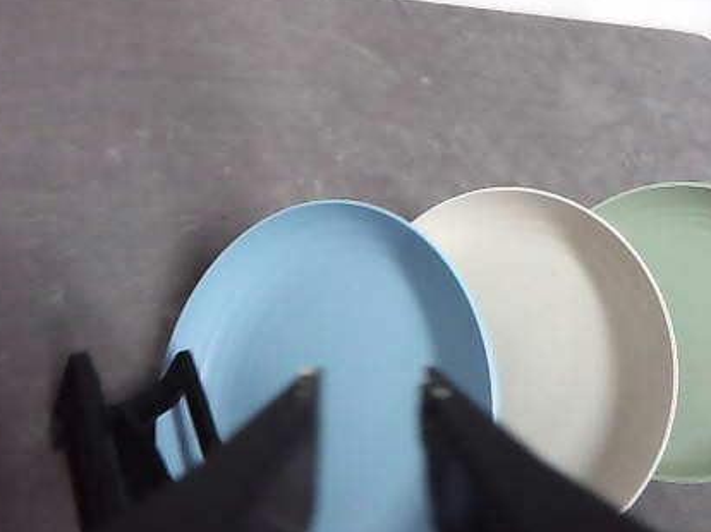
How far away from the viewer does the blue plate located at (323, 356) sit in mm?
roughly 410 mm
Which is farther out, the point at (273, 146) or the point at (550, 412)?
the point at (273, 146)
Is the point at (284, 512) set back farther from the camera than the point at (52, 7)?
no
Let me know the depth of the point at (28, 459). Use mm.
roughly 413 mm
